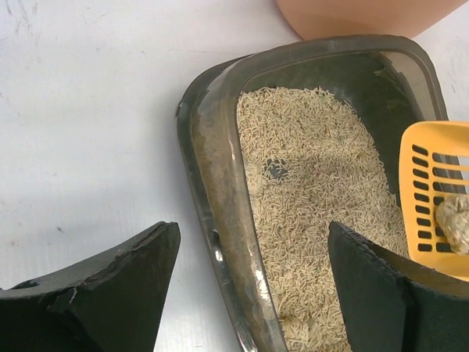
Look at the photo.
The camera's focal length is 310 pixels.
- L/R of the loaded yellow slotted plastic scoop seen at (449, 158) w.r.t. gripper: Right
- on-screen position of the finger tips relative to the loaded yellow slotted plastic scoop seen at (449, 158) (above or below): Below
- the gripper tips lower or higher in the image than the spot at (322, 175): Lower
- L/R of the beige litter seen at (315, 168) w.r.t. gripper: Right
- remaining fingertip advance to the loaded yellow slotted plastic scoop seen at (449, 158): 7.7 centimeters
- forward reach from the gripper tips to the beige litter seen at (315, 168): 15.4 centimeters
